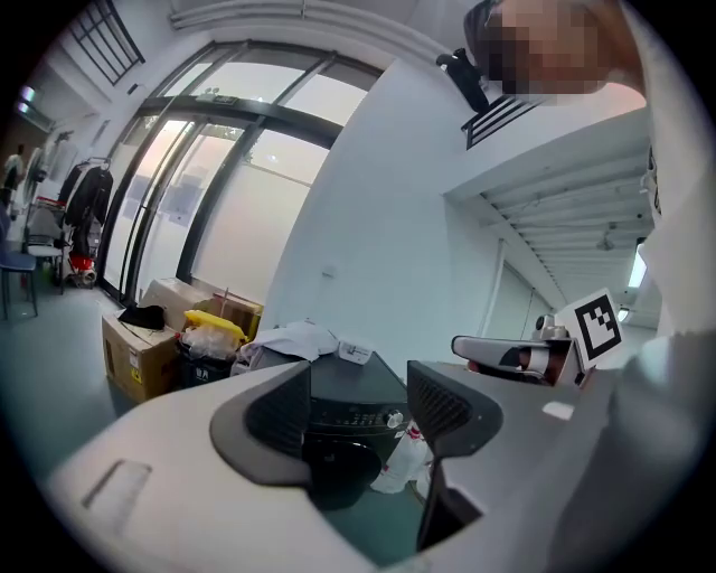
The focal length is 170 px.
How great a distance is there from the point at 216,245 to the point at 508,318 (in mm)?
3696

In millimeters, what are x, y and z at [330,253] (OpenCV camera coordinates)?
(-208, -208, 1209)

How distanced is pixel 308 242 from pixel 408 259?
0.818 metres

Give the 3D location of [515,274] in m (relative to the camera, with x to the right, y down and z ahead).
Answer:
(2.401, -0.112, 2.058)

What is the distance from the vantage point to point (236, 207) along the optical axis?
1.248 meters

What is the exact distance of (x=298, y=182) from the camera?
139.9 centimetres

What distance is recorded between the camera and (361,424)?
41.5cm

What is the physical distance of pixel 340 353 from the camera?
68.4 cm

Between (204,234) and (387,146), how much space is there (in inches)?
72.29

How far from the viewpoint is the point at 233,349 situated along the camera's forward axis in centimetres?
83.0

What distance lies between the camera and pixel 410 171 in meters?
1.354

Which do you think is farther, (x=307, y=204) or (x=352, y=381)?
(x=307, y=204)

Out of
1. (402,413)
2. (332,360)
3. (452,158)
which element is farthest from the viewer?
(452,158)

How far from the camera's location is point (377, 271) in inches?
51.60

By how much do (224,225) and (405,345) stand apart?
1938mm

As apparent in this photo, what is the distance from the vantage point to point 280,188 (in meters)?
1.354

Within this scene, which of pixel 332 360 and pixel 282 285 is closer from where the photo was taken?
pixel 332 360

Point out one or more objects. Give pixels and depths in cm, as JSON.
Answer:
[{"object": "knob", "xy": [392, 420], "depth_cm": 43.7}]
